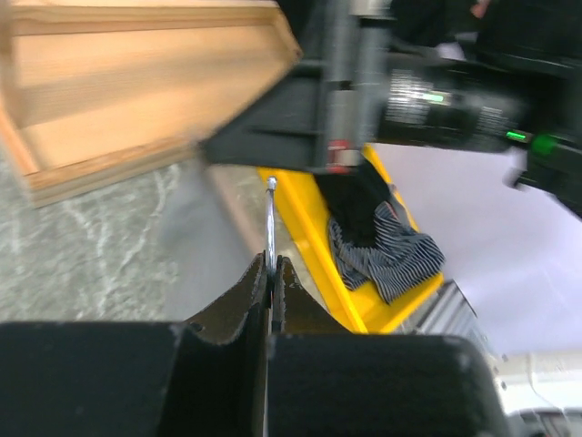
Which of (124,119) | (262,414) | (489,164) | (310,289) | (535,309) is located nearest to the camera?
(262,414)

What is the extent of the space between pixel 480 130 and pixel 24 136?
1.526 feet

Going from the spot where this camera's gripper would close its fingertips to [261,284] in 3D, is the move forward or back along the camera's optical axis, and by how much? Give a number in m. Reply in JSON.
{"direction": "back", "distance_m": 0.042}

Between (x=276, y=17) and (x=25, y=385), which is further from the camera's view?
(x=276, y=17)

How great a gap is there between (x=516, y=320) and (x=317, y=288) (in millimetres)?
458

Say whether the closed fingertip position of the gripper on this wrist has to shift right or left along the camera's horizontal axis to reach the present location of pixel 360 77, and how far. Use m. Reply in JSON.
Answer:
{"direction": "right", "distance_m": 0.044}

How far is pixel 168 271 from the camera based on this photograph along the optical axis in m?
0.446

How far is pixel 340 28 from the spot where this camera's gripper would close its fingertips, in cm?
13.0

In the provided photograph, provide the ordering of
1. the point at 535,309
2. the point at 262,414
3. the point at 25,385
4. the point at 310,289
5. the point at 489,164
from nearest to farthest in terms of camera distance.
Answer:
the point at 25,385 < the point at 262,414 < the point at 310,289 < the point at 489,164 < the point at 535,309

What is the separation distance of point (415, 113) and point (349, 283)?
16.53 inches

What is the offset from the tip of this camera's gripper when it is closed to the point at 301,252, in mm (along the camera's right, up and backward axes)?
(24, -32, -412)

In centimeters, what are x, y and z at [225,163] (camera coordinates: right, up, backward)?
(-4.0, 3.6, -22.2)

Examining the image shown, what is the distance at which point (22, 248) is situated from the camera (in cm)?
37.0

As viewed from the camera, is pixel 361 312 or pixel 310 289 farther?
pixel 361 312

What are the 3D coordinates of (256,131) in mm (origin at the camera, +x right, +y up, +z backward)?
(-20, 54, -215)

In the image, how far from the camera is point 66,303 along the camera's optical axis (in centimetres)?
37.4

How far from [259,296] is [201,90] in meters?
0.549

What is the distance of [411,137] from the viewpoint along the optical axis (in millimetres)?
220

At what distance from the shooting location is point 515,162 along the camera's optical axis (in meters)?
0.611

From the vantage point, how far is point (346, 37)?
189mm

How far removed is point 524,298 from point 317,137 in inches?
27.02

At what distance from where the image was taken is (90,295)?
1.275 feet

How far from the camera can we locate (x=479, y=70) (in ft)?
0.679

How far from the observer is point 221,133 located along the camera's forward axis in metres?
0.218

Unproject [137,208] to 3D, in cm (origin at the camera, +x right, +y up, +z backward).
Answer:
(-19.4, 1.5, -45.4)

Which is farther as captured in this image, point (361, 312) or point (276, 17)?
point (276, 17)

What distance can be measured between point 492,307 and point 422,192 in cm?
28.3
